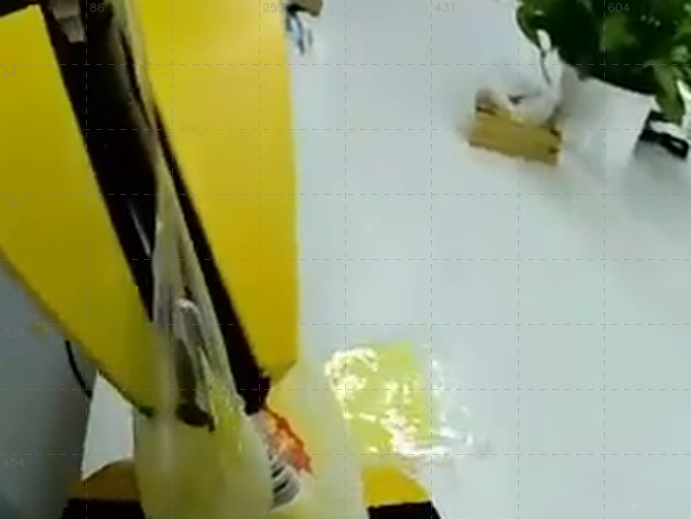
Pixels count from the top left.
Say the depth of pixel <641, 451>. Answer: approximately 32.9 cm
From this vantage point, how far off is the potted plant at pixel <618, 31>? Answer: approximately 46.9 cm
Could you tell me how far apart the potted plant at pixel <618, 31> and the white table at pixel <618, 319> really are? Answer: approximately 32.7 cm
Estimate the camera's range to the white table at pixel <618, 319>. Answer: approximately 43.5 cm
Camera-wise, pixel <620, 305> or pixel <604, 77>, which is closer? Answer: pixel <620, 305>
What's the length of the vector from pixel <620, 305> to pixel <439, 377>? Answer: approximately 22.7 cm
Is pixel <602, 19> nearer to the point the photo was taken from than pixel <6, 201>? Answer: no
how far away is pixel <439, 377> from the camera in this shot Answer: approximately 38.5 cm
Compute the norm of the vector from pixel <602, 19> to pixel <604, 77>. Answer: approximately 8.3 cm
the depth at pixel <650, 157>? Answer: approximately 68.8 cm
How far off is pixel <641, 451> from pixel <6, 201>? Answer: approximately 43.9 cm
